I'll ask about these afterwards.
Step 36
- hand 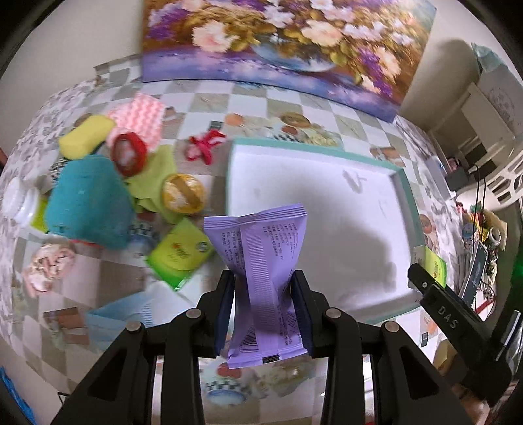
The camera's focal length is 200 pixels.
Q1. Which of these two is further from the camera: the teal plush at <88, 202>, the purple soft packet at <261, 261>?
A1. the teal plush

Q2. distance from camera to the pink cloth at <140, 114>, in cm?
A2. 24.0 centimeters

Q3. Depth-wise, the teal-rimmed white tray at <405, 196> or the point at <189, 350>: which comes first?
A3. the point at <189, 350>

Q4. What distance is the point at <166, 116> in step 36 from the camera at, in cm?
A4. 27.0 centimeters

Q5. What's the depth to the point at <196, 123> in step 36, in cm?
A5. 27.3 centimeters

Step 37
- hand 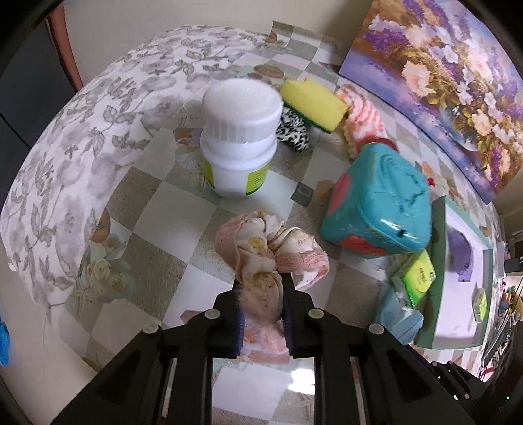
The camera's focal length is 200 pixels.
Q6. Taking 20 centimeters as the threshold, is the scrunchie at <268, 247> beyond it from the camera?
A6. nope

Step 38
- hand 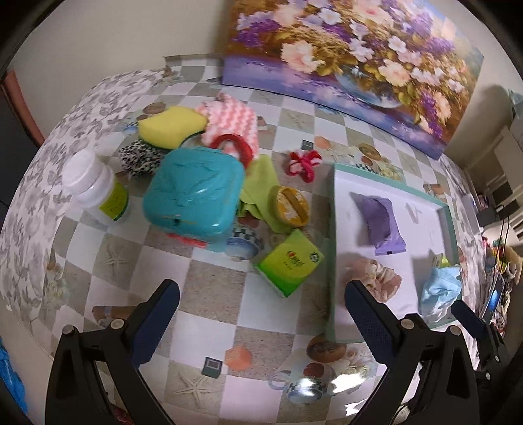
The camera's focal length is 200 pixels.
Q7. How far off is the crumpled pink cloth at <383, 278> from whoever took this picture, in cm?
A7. 20.7 centimeters

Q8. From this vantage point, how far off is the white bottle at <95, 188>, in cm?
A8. 15.4 centimeters

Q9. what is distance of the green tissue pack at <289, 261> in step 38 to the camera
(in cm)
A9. 20.7 centimeters

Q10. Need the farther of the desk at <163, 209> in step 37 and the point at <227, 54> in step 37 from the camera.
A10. the point at <227, 54> in step 37

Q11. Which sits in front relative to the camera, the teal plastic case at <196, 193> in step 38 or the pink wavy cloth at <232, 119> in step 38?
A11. the teal plastic case

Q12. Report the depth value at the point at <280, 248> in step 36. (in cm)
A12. 10.2 centimeters

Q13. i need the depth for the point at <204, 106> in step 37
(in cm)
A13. 10.0 centimeters

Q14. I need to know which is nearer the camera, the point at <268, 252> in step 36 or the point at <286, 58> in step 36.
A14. the point at <268, 252> in step 36

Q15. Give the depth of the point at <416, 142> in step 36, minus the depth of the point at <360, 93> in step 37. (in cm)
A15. 14.7 centimeters

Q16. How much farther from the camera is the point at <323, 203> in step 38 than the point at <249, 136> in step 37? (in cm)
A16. 15.9 centimeters

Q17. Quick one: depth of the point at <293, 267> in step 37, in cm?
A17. 11.8 centimeters

